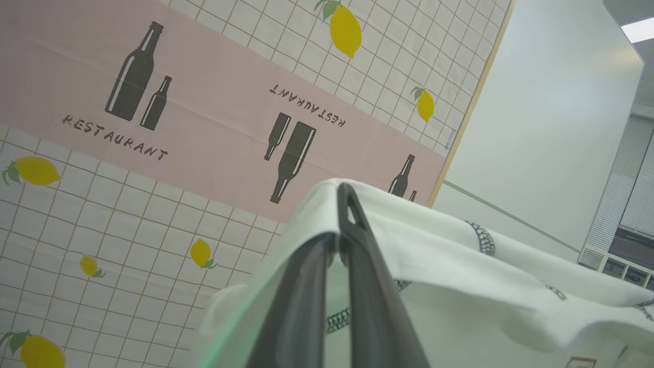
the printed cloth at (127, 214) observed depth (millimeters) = 493
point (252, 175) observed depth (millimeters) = 541
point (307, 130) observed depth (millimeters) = 560
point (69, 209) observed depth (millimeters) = 469
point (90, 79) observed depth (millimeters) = 454
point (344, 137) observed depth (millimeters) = 582
